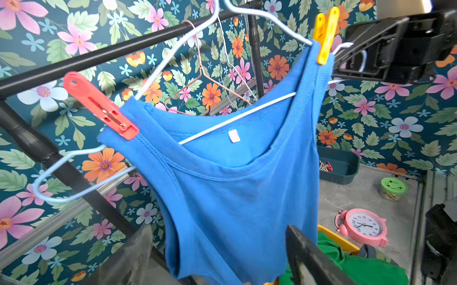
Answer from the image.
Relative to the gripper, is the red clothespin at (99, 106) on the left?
yes

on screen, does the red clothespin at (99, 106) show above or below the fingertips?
above

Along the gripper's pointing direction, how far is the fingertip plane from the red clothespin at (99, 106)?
approx. 0.069 meters

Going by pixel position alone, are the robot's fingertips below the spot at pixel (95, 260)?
no

